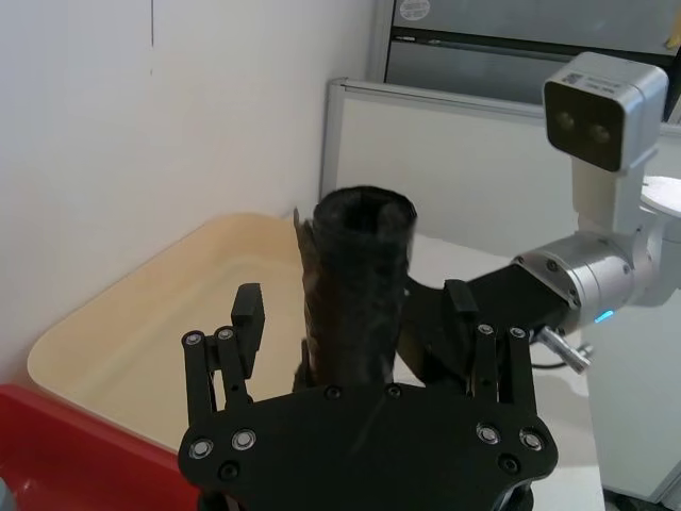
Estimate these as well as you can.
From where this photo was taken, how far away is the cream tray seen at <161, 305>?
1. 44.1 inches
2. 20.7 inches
2. 20.7 inches
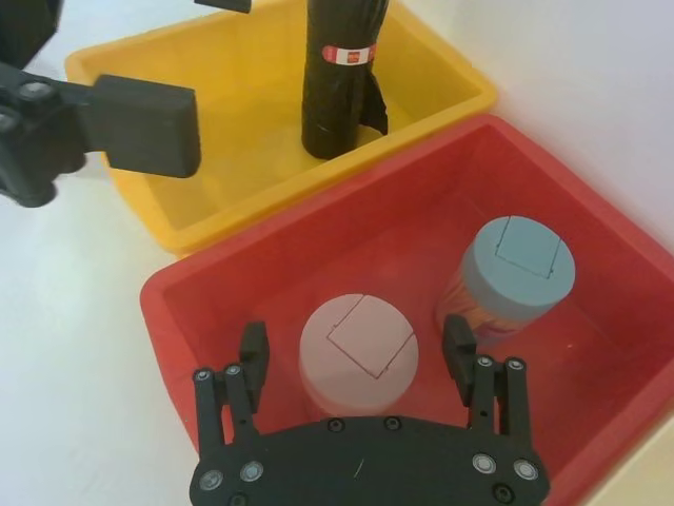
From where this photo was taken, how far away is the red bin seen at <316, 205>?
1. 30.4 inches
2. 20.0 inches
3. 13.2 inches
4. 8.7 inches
4. 8.7 inches
